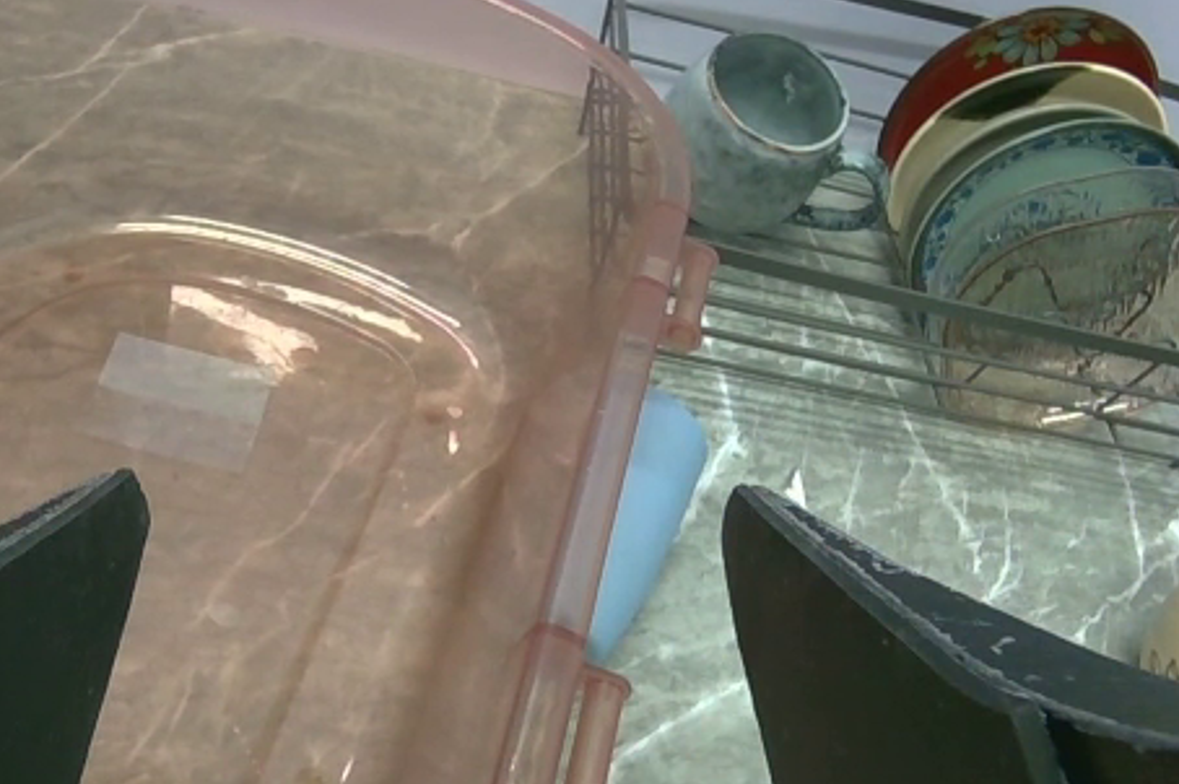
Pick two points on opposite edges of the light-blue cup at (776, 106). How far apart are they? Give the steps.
Physical size ≈ 9.9 cm
Endpoints: (775, 33), (779, 220)
Size in pixels = √((779 - 775)² + (220 - 33)²) = 187 px
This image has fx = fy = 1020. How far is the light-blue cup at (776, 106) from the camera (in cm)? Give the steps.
Distance from the camera = focal length · physical size / size in pixels = 1020 · 9.9 / 187 = 54.0 cm
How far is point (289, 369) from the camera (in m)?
0.48
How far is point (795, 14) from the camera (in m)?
0.61
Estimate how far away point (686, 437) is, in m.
0.42
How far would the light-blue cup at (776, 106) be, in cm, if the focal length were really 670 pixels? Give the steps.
Distance from the camera = focal length · physical size / size in pixels = 670 · 9.9 / 187 = 35.5 cm
